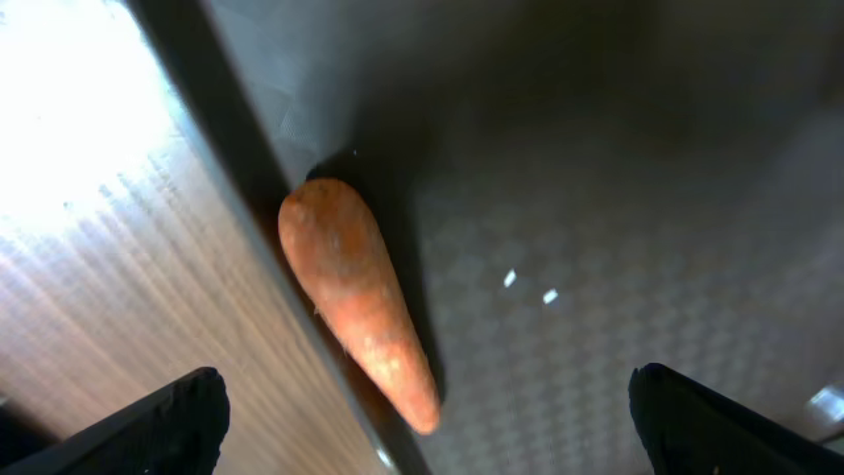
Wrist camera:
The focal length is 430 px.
Q: How much jaw opening does the carrot require in centimetres?
A: 2.5 cm
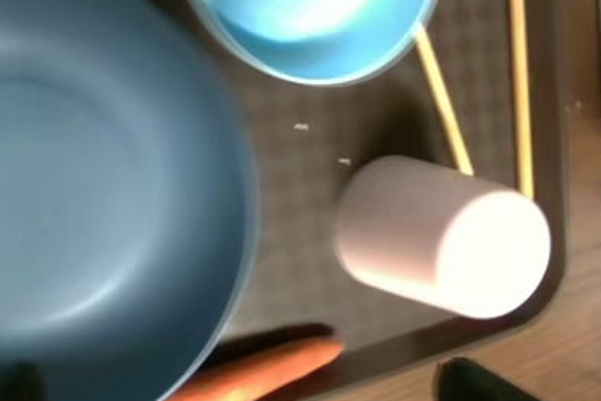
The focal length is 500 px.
Q: How much jaw opening does the cup at column 441, row 233 require in centimetres?
A: 6.1 cm
